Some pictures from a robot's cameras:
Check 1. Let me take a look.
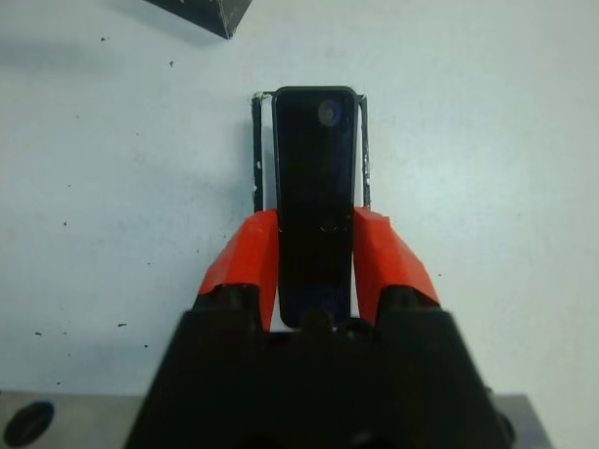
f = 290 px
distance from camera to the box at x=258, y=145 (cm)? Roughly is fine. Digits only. 13
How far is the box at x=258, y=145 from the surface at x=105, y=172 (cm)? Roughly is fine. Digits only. 7
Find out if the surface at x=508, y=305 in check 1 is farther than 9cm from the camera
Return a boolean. true
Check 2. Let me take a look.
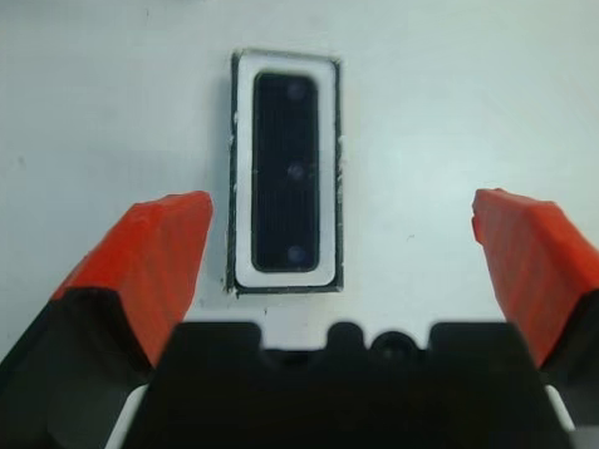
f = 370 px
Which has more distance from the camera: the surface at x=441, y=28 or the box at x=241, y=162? surface at x=441, y=28
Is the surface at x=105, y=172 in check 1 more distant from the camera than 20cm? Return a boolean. false
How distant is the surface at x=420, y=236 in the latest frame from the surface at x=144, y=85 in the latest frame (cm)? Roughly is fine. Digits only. 15
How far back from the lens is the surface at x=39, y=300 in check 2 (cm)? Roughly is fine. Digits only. 17
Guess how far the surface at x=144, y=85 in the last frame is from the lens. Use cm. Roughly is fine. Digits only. 18
